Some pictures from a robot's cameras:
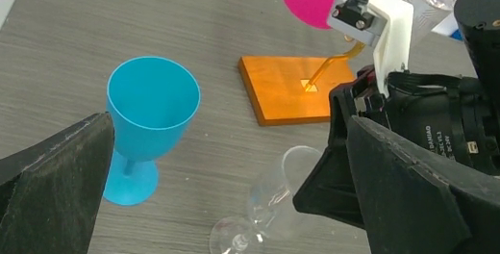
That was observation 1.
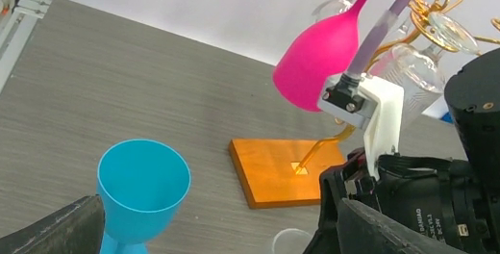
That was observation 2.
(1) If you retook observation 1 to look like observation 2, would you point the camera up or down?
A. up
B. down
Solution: A.
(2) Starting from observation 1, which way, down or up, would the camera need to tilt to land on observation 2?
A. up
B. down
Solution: A.
